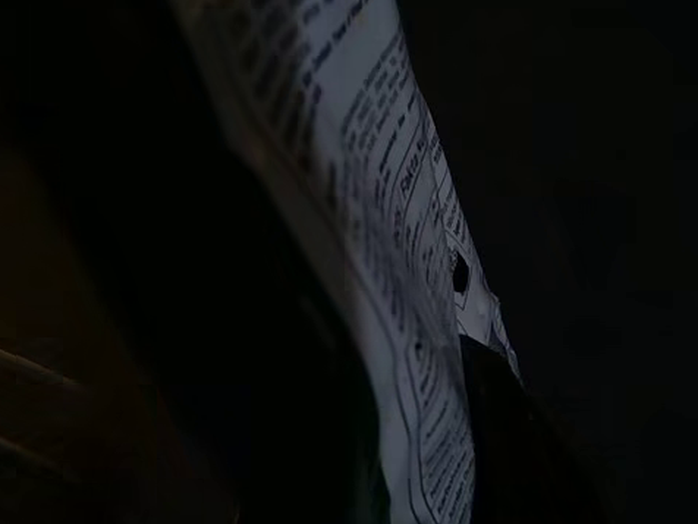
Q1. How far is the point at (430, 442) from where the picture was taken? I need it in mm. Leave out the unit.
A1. 71

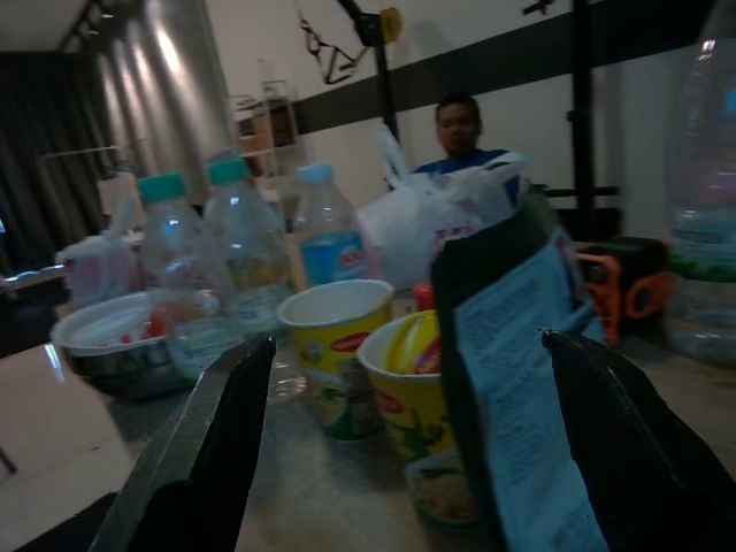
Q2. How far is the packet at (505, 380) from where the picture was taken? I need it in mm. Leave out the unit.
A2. 166

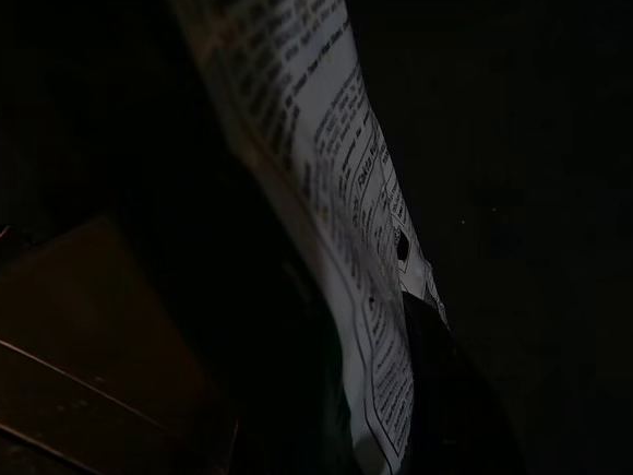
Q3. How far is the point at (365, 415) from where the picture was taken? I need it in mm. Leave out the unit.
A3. 63

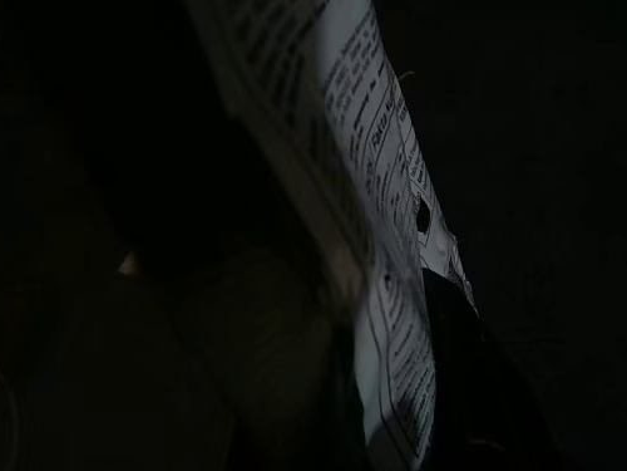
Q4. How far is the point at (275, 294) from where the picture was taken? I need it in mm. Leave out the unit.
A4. 61

